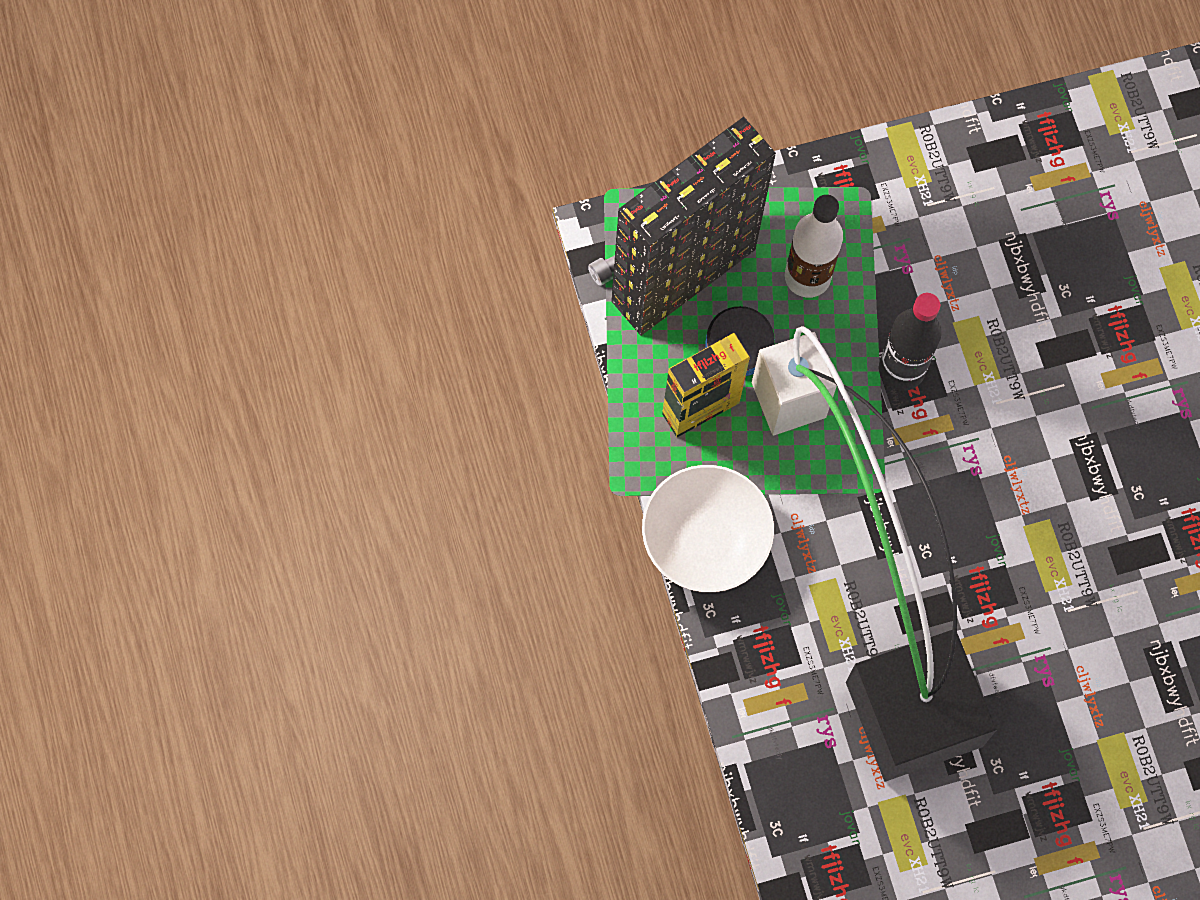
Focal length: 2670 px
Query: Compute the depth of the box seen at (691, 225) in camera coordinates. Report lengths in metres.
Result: 3.14
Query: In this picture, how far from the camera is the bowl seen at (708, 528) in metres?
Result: 3.31
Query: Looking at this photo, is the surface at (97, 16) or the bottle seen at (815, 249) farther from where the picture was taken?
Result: surface at (97, 16)
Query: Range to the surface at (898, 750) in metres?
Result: 3.13
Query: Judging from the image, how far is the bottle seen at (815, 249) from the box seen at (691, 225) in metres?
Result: 0.20
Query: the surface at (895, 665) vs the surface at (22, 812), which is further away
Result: surface at (22, 812)
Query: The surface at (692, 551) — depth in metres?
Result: 3.30
